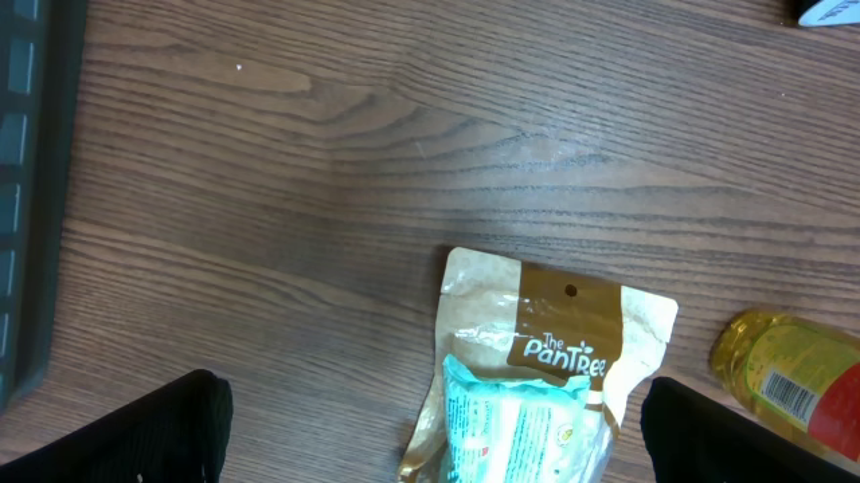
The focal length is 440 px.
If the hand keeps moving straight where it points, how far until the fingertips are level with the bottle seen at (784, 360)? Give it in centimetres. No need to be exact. 11
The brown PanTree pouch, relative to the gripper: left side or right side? right
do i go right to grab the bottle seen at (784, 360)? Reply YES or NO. YES
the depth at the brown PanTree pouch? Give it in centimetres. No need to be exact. 24
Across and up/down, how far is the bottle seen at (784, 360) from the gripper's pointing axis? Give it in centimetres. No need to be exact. right 19, down 9
